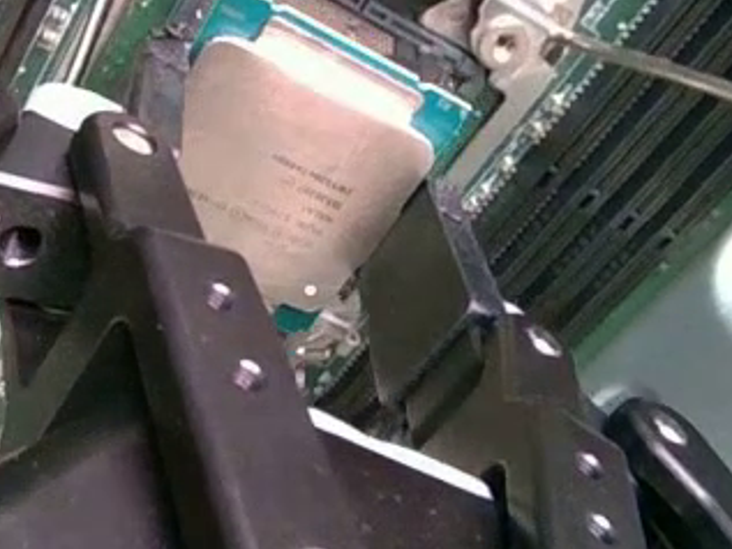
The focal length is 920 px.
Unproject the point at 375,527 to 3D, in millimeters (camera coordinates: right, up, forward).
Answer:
(1, -22, 82)

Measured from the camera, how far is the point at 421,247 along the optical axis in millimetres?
146

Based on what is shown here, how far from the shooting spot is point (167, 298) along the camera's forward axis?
0.080m

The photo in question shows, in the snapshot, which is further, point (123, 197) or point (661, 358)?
point (661, 358)

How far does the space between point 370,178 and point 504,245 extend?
0.140 feet

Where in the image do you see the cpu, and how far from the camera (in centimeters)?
[303,141], 14.4 centimeters

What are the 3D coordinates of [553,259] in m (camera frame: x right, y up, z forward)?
(0.036, 0.003, 0.187)

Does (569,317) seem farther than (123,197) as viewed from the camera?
Yes

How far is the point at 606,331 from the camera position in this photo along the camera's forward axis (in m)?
0.205

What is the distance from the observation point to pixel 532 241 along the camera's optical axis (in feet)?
0.600

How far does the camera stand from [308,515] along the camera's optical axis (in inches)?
2.67

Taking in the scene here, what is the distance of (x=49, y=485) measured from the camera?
0.064 meters

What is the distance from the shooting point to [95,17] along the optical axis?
0.465 feet

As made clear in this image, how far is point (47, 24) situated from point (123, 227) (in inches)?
2.63

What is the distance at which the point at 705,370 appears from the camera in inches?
7.40

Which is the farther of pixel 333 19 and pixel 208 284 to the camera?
pixel 333 19

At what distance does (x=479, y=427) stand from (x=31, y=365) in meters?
0.053
